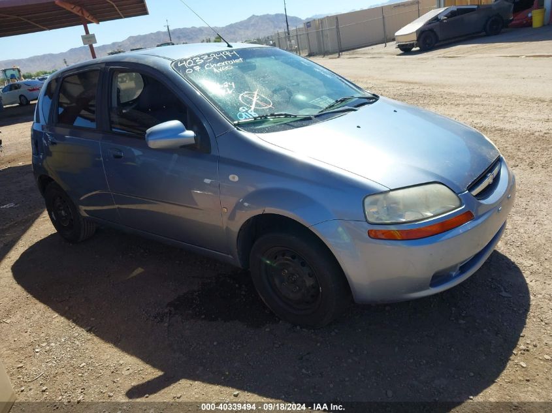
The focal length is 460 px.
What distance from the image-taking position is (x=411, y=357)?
2.67 metres

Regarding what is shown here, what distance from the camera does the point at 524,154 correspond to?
5527 millimetres

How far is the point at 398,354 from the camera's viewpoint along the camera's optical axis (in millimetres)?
2711

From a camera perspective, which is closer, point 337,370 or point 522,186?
point 337,370

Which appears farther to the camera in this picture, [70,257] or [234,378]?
[70,257]

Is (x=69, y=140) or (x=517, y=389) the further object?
(x=69, y=140)

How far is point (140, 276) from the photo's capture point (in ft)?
13.3

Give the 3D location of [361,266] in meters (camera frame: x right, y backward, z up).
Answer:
(0.48, -2.57, -0.34)

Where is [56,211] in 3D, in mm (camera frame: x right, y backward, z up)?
(-2375, -4949, -57)

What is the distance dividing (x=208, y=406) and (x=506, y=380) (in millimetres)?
1607

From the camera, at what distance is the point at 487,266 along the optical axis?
3420 millimetres

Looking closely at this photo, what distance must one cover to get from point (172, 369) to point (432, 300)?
1.78 m

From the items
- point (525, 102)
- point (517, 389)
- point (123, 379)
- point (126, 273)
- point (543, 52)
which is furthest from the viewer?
point (543, 52)

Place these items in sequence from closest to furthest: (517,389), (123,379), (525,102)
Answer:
(517,389) < (123,379) < (525,102)

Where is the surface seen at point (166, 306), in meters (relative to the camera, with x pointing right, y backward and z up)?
(-0.85, -3.55, -0.78)

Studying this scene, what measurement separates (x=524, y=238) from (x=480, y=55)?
1371cm

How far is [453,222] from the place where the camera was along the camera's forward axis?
2533mm

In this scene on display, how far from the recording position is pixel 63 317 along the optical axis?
3617mm

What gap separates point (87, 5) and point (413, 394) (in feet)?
65.6

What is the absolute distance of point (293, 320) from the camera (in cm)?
304

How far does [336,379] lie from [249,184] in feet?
4.15

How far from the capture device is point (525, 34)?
1931cm

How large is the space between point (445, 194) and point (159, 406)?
6.59 ft
